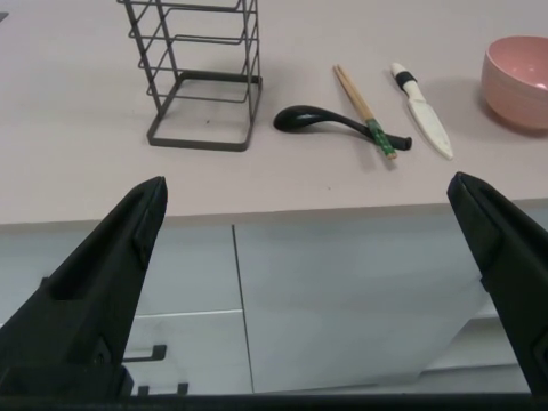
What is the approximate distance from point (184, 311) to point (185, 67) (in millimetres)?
350

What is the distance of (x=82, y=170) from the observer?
1.319 feet

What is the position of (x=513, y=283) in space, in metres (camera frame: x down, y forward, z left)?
(0.019, 0.090, -0.060)

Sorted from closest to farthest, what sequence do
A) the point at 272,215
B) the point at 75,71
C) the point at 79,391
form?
the point at 79,391, the point at 272,215, the point at 75,71

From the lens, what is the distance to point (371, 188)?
0.378 meters

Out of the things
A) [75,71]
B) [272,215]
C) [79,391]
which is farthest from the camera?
[75,71]

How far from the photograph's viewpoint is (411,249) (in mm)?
441

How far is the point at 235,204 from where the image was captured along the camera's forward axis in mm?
362

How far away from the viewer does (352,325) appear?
59.8 centimetres

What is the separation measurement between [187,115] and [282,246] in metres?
0.201

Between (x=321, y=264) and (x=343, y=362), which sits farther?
(x=343, y=362)

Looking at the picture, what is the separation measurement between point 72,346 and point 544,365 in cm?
9.7

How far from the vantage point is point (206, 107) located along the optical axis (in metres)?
0.479

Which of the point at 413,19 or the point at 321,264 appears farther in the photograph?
the point at 413,19

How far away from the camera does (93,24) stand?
65.5 cm

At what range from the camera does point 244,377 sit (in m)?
0.759

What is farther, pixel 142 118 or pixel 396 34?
pixel 396 34

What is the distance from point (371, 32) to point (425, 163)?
370mm

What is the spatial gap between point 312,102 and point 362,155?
0.399 feet

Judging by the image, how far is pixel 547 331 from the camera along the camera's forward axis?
0.078m

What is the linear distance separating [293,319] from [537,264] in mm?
505

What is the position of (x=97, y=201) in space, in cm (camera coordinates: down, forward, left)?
(-0.4, 36.9, 17.1)

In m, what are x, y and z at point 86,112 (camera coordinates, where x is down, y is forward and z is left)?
(-0.118, 0.480, 0.237)
